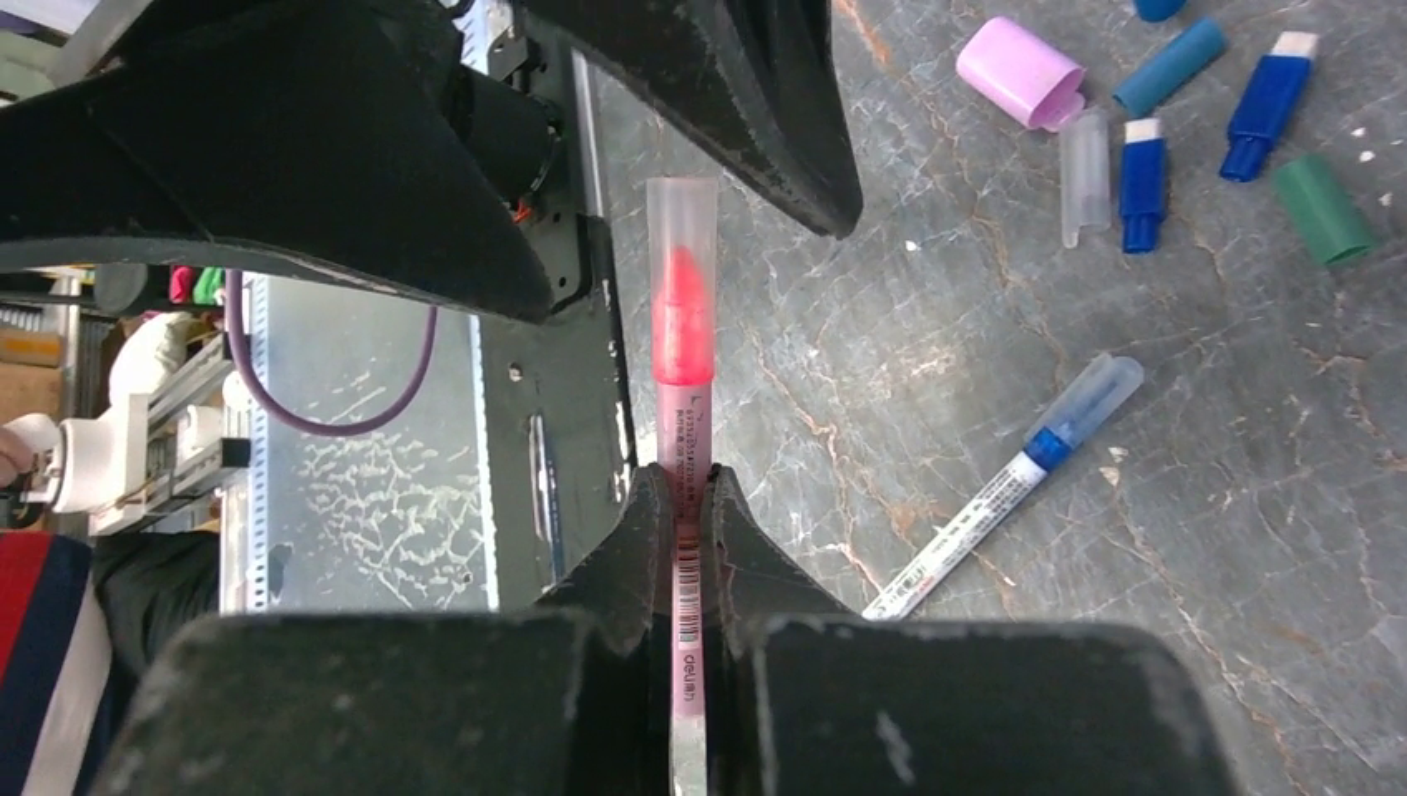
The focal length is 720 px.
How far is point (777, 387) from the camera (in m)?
0.316
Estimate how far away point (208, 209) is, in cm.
11.2
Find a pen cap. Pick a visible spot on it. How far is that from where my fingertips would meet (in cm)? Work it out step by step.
Where the fingertips would meet: at (692, 481), depth ≈ 15.0 cm
Pen cap: at (1012, 67), depth ≈ 24.5 cm
Forward = object depth - fingertip depth = 24.5 - 15.0 = 9.5 cm
Right of the fingertips ≈ 10.9 cm
Down from the fingertips ≈ -13.1 cm
Distance = √(forward² + right² + down²) = √(9.5² + 10.9² + (-13.1)²) = 19.5 cm
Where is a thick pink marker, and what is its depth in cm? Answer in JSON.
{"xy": [681, 199], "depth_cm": 13.0}
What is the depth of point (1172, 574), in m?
0.217
